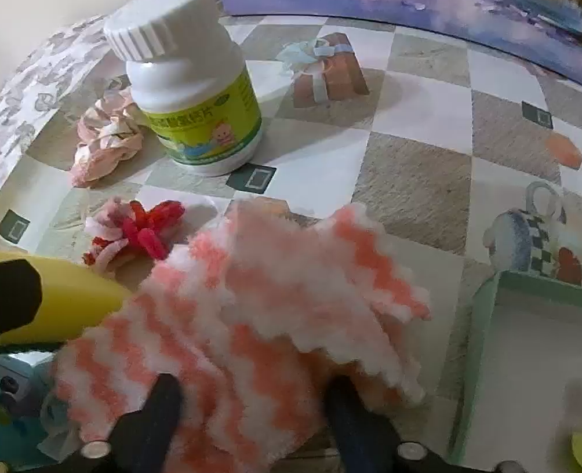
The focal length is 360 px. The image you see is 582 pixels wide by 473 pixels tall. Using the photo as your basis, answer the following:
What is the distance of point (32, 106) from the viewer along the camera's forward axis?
11.90 inches

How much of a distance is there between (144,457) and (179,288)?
0.180 ft

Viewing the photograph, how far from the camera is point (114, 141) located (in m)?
0.198

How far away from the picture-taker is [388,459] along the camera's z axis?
0.070 m

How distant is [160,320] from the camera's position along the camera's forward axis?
107 mm

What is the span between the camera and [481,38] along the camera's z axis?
0.779 ft

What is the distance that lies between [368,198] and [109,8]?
516 millimetres

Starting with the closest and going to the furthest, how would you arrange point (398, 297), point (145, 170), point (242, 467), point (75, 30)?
point (242, 467), point (398, 297), point (145, 170), point (75, 30)

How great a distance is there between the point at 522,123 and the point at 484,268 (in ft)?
0.386

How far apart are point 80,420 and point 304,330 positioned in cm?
8.2

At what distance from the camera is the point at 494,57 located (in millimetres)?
232

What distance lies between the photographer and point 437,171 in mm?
180

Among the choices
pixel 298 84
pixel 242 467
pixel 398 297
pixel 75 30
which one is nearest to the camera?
pixel 242 467

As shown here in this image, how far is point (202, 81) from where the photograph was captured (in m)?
0.142

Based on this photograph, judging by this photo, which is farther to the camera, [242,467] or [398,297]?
[398,297]

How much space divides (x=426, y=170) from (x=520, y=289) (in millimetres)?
83

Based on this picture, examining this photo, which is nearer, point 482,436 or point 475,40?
point 482,436

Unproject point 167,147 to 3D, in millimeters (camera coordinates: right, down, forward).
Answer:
(-64, -49, 178)

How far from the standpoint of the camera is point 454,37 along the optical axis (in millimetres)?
248

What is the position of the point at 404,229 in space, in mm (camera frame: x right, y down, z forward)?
(54, -4, 166)

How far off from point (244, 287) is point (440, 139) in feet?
0.514

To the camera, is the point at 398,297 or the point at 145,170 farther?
the point at 145,170

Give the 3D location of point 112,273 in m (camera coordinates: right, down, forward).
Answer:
(-0.088, 0.017, 0.160)
